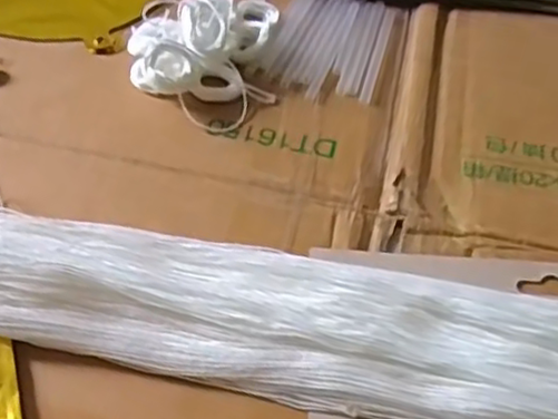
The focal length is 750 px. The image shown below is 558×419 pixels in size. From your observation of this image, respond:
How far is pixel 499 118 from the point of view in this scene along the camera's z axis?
39.5 centimetres

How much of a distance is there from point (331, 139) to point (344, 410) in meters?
0.148

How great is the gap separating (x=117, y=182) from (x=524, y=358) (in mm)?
188

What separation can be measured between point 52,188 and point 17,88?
0.081 metres

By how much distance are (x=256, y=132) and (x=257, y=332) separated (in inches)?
5.03

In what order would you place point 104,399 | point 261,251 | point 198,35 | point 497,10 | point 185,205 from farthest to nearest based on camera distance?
point 497,10
point 198,35
point 185,205
point 261,251
point 104,399

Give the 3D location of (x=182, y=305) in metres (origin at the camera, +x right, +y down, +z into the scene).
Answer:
(-0.037, 0.037, 0.284)

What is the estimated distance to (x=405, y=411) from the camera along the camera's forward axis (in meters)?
0.275

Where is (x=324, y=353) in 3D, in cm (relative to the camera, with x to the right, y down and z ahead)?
(1.6, 5.3, 27.9)

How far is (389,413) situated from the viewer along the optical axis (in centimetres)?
27.5

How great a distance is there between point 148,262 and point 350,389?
3.59 inches

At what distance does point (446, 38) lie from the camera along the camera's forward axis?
1.444 ft

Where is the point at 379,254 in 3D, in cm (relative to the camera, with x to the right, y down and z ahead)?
(4.2, 2.0, 33.3)

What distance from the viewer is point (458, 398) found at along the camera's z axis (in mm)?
275

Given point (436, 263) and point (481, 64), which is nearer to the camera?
point (436, 263)

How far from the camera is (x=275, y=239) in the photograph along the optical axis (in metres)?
0.331

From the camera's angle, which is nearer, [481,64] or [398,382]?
[398,382]

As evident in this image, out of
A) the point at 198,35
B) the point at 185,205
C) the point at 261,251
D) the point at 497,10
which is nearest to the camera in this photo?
the point at 261,251

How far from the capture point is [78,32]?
424mm

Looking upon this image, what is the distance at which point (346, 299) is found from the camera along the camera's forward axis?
291 mm

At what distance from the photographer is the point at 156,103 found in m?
0.383

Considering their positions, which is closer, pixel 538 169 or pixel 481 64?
pixel 538 169

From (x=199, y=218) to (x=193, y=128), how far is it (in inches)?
2.30
